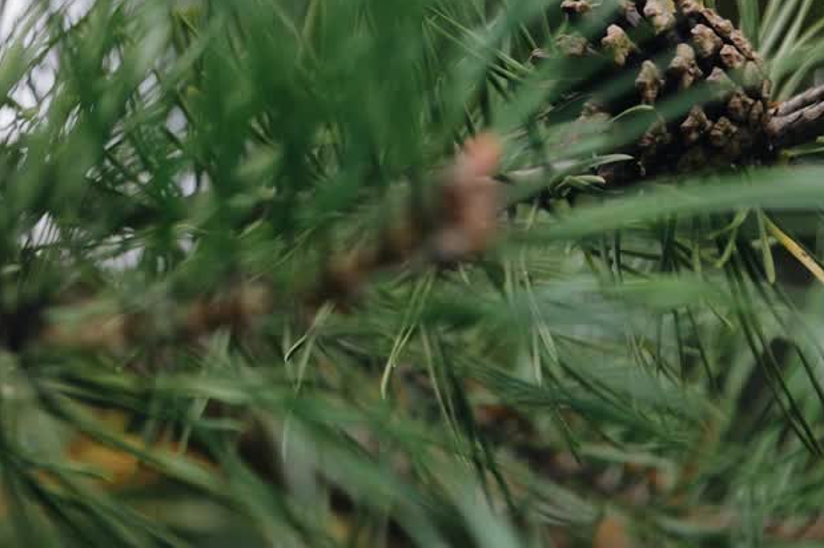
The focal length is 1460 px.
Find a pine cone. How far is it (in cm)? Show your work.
Position in the image: (667, 81)
Edge pixels: (562, 4), (763, 149)
Size in the image = sqrt((763 - 562)^2 + (149 - 4)^2) = 248 px
Real size ≈ 4.8 cm
Depth = focal length * real size / size in the image = 1460 * 4.8 / 248 = 28.3 cm
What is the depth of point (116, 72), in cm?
25.5
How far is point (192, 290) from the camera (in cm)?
22.9
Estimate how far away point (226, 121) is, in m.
0.215
